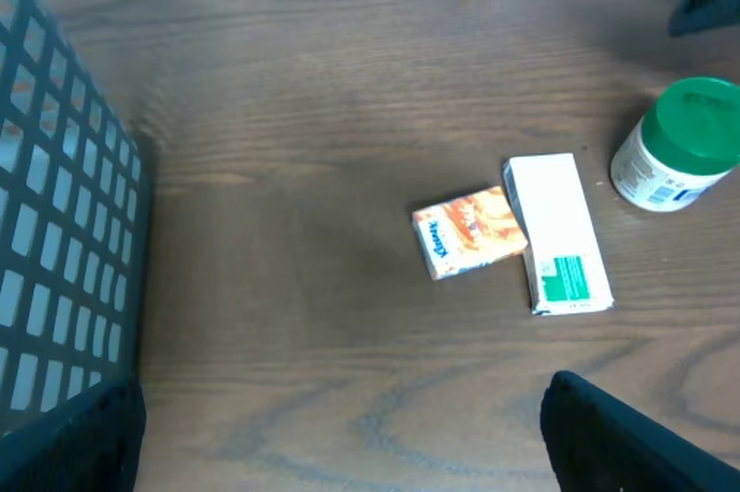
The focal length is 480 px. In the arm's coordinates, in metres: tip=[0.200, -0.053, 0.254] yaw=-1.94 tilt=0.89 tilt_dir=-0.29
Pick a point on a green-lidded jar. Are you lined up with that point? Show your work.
Green-lidded jar: pixel (698, 132)
Going straight down, the gripper lands at: (378, 433)
Gap right in the picture: about 0.218 m
Gap up in the picture: about 0.181 m
Picture right, in the arm's axes = (cos(yaw), sin(yaw)) = (cos(-1.94), sin(-1.94)) = (-0.361, -0.933)
Picture up, in the arm's axes = (-sin(yaw), cos(yaw)) = (0.933, -0.361)
Move = gap right * picture right + gap up * picture up = 0.218 * (-0.361, -0.933) + 0.181 * (0.933, -0.361) = (0.090, -0.269) m
Goal = tip + move = (0.200, -0.053) + (0.090, -0.269) = (0.290, -0.322) m
Length of the move = sqrt(0.090^2 + (-0.269)^2) = 0.284 m
Lined up (within 0.02 m)? 0.284 >= 0.02, so no
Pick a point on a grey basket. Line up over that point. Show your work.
Grey basket: pixel (10, 182)
Going straight down, the gripper lands at: (378, 433)
Gap right in the picture: about -0.176 m
Gap up in the picture: about 0.110 m
Picture right, in the arm's axes = (cos(yaw), sin(yaw)) = (cos(-1.94), sin(-1.94)) = (-0.361, -0.933)
Picture up, in the arm's axes = (-sin(yaw), cos(yaw)) = (0.933, -0.361)
Move = gap right * picture right + gap up * picture up = -0.176 * (-0.361, -0.933) + 0.110 * (0.933, -0.361) = (0.166, 0.124) m
Goal = tip + move = (0.200, -0.053) + (0.166, 0.124) = (0.366, 0.071) m
Length of the move = sqrt(0.166^2 + 0.124^2) = 0.207 m
Lined up already (within 0.02 m)? 0.207 >= 0.02, so no
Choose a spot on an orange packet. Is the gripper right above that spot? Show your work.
Orange packet: pixel (466, 227)
Going straight down, the gripper lands at: (378, 433)
Gap right in the picture: about 0.072 m
Gap up in the picture: about 0.144 m
Picture right, in the arm's axes = (cos(yaw), sin(yaw)) = (cos(-1.94), sin(-1.94)) = (-0.361, -0.933)
Picture up, in the arm's axes = (-sin(yaw), cos(yaw)) = (0.933, -0.361)
Move = gap right * picture right + gap up * picture up = 0.072 * (-0.361, -0.933) + 0.144 * (0.933, -0.361) = (0.108, -0.119) m
Goal = tip + move = (0.200, -0.053) + (0.108, -0.119) = (0.308, -0.172) m
Length of the move = sqrt(0.108^2 + (-0.119)^2) = 0.161 m
Lined up (within 0.02 m)? 0.161 >= 0.02, so no
